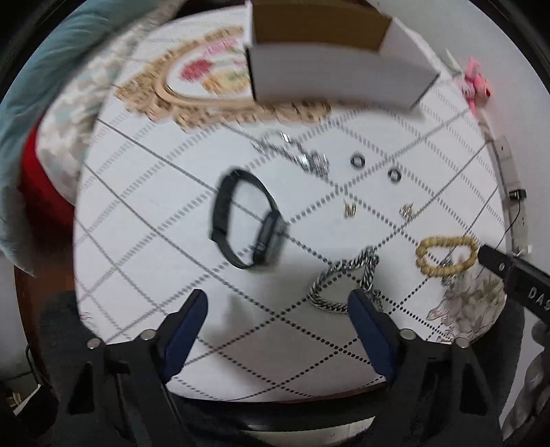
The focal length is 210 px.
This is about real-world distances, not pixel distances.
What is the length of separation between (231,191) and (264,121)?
0.245 ft

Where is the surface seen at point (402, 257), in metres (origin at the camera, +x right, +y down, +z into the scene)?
(0.110, 0.020, 0.162)

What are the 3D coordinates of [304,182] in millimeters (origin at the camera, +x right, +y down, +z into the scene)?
(22, -43, 169)

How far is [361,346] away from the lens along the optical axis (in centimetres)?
15.5

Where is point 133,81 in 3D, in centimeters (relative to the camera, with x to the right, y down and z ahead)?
(-20.5, -21.9, 18.8)

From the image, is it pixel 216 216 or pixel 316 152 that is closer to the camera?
pixel 216 216

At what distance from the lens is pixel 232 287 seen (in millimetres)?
161

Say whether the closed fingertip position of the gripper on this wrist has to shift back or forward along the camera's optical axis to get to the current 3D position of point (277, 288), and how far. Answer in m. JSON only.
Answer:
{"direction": "forward", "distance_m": 0.030}

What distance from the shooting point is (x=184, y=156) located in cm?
17.3

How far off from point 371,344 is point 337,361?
0.320ft

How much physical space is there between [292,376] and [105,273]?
0.683 ft

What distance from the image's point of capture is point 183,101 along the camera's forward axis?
0.18m

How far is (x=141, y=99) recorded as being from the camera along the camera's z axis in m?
0.18

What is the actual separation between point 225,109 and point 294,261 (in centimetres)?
15.9

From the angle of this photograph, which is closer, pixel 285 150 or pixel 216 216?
pixel 216 216

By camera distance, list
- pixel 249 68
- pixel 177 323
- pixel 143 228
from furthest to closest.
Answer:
pixel 143 228 > pixel 249 68 > pixel 177 323

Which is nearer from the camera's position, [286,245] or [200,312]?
[200,312]

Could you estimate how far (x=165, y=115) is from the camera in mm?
179

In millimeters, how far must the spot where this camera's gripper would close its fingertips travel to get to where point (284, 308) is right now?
37

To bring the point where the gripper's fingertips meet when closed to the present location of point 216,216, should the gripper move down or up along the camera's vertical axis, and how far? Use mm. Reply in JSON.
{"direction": "up", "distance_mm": 48}

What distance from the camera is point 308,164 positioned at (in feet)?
0.56

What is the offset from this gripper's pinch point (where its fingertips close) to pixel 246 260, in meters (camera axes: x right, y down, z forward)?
(-0.023, -0.014, 0.032)

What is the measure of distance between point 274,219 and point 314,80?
13.4 cm

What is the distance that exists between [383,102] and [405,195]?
105 millimetres

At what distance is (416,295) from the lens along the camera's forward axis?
0.16m

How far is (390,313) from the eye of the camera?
157 mm

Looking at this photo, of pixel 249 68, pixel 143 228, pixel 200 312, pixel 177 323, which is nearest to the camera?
pixel 177 323
